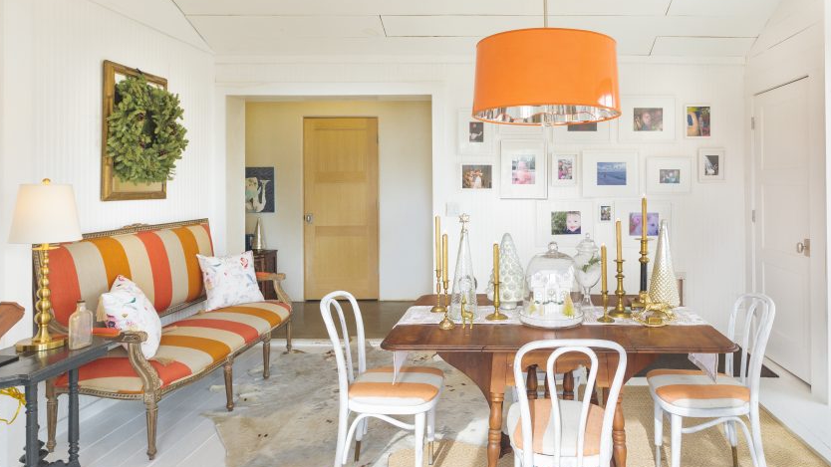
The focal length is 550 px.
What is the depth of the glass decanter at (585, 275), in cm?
259.4
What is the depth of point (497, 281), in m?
2.516
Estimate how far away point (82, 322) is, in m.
2.365
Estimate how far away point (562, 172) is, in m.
4.430
